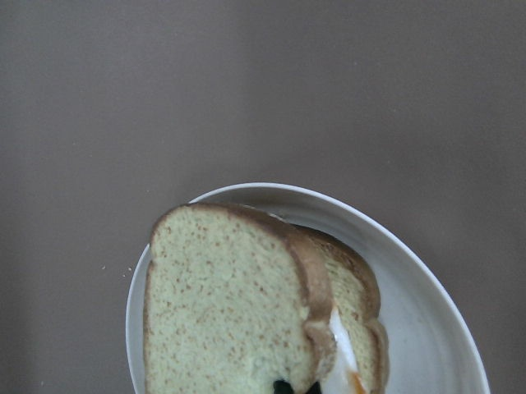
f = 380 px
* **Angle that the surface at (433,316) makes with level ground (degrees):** 37°
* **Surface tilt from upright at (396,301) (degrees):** 80°
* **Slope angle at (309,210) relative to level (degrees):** 37°
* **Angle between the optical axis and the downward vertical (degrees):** 30°
